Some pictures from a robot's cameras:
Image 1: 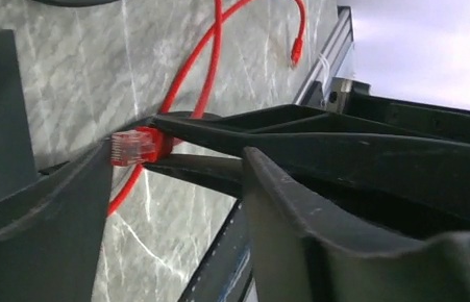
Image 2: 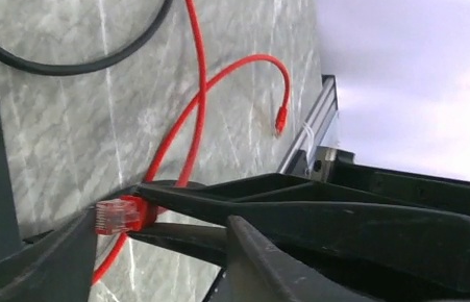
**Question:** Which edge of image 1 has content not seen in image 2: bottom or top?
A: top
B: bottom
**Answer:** B: bottom

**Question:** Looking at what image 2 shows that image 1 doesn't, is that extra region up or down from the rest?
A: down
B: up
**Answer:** B: up

